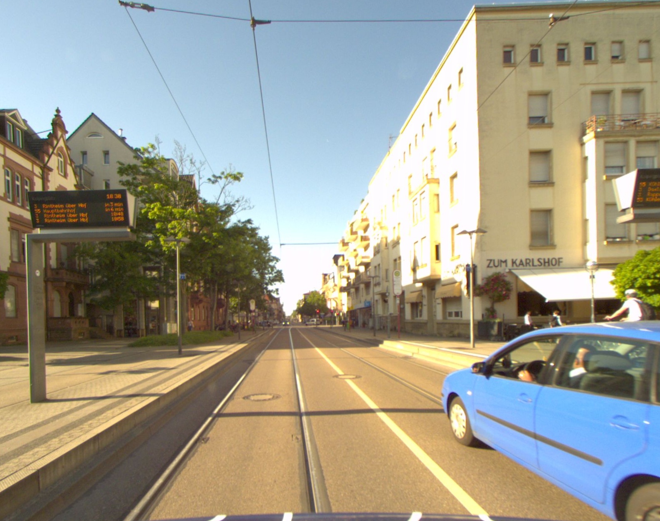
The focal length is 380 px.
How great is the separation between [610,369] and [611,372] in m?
0.03

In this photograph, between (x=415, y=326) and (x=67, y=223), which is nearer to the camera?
(x=67, y=223)

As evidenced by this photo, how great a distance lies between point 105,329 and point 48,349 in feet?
51.0

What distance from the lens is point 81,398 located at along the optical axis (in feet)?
21.5

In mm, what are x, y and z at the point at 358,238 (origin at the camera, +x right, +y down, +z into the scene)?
(3833, -3133, 60866)

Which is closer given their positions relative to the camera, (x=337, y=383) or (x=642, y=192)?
(x=642, y=192)

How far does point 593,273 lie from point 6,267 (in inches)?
1378

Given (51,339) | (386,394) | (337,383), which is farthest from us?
(51,339)

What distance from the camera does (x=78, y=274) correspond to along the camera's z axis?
96.3ft

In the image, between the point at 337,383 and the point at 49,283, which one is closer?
the point at 337,383

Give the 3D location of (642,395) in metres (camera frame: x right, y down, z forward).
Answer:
(1.81, 0.80, 2.35)

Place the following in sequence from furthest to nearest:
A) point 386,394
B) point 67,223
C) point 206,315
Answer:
point 206,315
point 386,394
point 67,223

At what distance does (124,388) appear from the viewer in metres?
7.36

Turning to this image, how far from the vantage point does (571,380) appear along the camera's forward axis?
117 inches

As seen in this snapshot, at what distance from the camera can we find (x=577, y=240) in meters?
23.2

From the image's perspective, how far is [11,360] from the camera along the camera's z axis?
1488 cm

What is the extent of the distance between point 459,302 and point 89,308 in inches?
1314

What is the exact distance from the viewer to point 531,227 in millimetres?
23078

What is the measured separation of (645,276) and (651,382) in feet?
56.4

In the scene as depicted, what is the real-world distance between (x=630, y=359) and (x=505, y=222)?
71.8 feet

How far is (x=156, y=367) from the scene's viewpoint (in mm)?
10860

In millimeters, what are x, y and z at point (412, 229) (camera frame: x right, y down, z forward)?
(6280, -2271, 32098)

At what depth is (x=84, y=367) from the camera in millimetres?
11638
